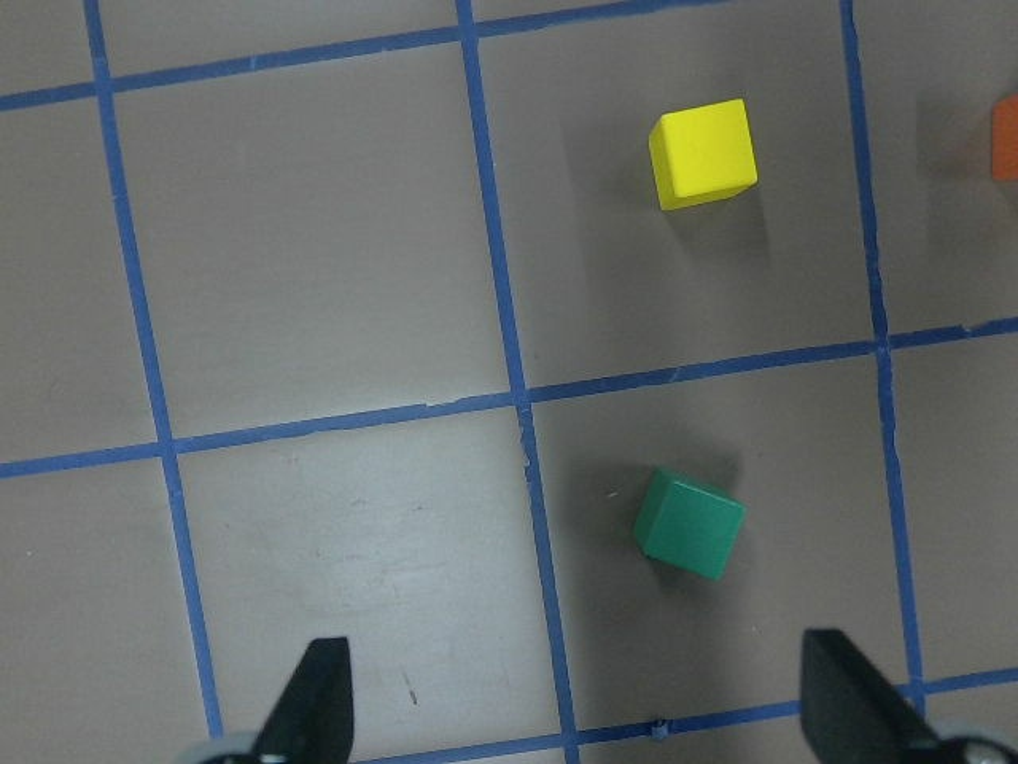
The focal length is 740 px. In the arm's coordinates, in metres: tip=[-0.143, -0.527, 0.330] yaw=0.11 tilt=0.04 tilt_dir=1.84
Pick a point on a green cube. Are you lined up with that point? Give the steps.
Green cube: pixel (687, 524)
Spot straight below the gripper: (536, 439)
Offset right in the picture: about 0.090 m
Offset up in the picture: about -0.046 m
Picture right, in the arm's axes = (cos(yaw), sin(yaw)) = (cos(0.11), sin(0.11)) = (0.994, 0.110)
Picture up, in the arm's axes = (-sin(yaw), cos(yaw)) = (-0.110, 0.994)
Move = offset right * picture right + offset up * picture up = 0.090 * (0.994, 0.110) + (-0.046) * (-0.110, 0.994) = (0.095, -0.036) m
Goal = tip + move = (-0.143, -0.527) + (0.095, -0.036) = (-0.048, -0.563) m
Distance to move = sqrt(0.095^2 + (-0.036)^2) = 0.102 m
Lined up (within 0.02 m)? 0.102 >= 0.02, so no
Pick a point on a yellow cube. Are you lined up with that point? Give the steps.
Yellow cube: pixel (702, 147)
Spot straight below the gripper: (536, 439)
Offset right in the picture: about 0.097 m
Offset up in the picture: about 0.178 m
Picture right, in the arm's axes = (cos(yaw), sin(yaw)) = (cos(0.11), sin(0.11)) = (0.994, 0.110)
Picture up, in the arm's axes = (-sin(yaw), cos(yaw)) = (-0.110, 0.994)
Move = offset right * picture right + offset up * picture up = 0.097 * (0.994, 0.110) + 0.178 * (-0.110, 0.994) = (0.077, 0.188) m
Goal = tip + move = (-0.143, -0.527) + (0.077, 0.188) = (-0.066, -0.339) m
Distance to move = sqrt(0.077^2 + 0.188^2) = 0.203 m
Lined up (within 0.02 m)? 0.203 >= 0.02, so no
